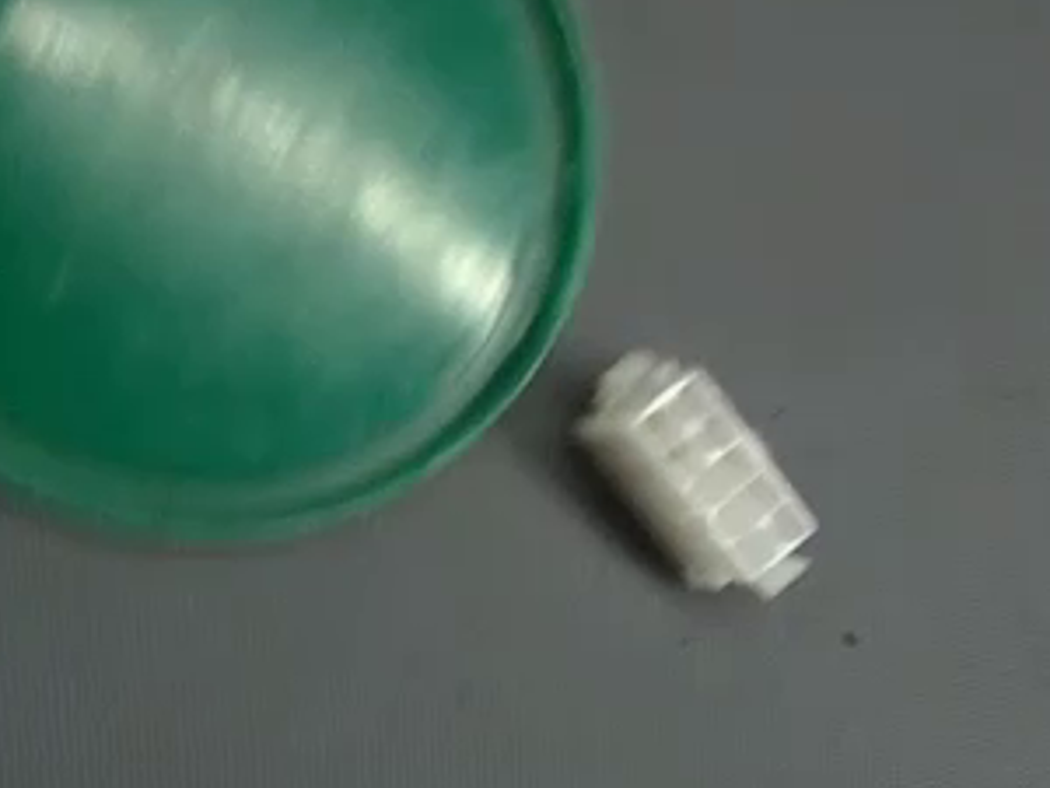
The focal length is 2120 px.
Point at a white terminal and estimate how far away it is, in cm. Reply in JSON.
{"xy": [701, 478], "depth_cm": 23.2}
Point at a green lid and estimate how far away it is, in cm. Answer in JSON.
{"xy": [180, 180], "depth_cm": 22.9}
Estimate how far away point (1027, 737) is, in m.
0.264
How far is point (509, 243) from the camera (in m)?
0.239
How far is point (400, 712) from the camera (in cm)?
24.3
